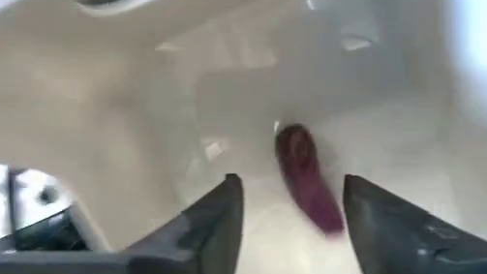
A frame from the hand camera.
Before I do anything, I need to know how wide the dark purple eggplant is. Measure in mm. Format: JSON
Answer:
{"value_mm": 19}
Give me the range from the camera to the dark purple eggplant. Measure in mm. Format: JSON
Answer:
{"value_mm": 163}
